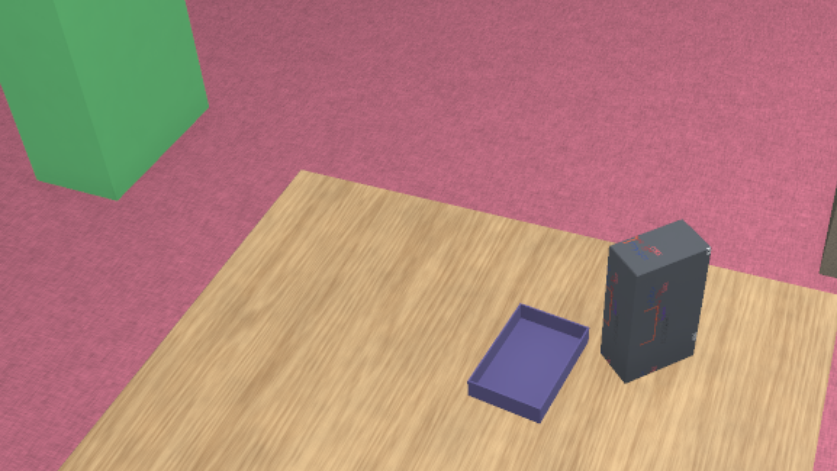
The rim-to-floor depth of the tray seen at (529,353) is 2cm.
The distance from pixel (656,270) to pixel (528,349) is 17cm.
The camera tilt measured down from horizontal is 42°.
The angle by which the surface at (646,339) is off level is 90°.
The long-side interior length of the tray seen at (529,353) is 10cm.
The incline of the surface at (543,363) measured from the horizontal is 0°.
